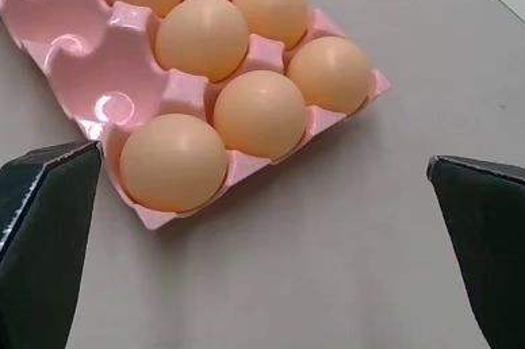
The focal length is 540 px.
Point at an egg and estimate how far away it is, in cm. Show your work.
Location: (172, 158)
Endpoints: (119, 163), (226, 163)
Span in the image = 226 - 119 = 107 px
Real span ≈ 4.1 cm
Depth = focal length · real span / span in the image = 540 · 4.1 / 107 = 20.7 cm
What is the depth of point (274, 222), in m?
0.224
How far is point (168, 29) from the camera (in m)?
0.241
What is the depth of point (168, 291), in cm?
19.8
